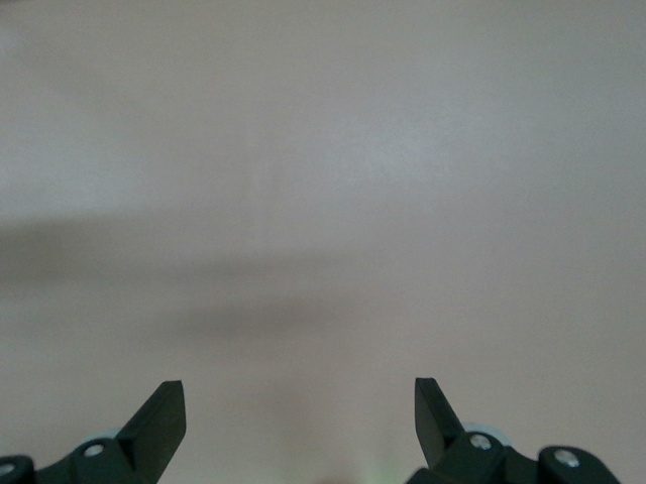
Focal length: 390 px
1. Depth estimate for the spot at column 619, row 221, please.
0.639 m
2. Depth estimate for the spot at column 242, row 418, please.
0.715 m
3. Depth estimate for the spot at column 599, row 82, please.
0.613 m
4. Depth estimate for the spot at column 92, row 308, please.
0.701 m
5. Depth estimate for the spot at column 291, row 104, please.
0.642 m
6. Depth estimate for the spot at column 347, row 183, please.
0.654 m
